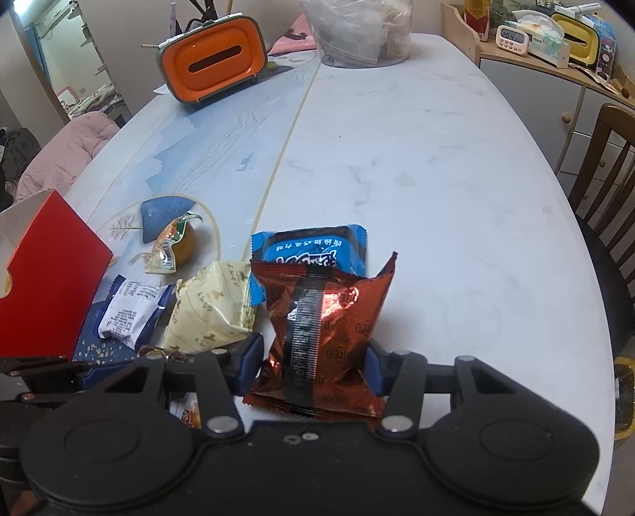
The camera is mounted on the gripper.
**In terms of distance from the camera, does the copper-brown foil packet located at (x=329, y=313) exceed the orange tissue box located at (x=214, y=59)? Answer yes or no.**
No

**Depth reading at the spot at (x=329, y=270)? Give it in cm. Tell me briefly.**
13.3 centimetres from the camera.

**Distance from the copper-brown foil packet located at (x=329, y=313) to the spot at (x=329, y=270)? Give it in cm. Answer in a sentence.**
I get 2.1 centimetres.

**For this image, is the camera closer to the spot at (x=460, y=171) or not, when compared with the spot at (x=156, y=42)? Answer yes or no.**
Yes

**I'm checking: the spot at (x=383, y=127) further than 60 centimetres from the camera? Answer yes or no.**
No

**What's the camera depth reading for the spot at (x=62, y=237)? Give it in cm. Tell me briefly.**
20.8 centimetres.

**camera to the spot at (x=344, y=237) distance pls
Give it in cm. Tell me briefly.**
About 19.3 centimetres from the camera.

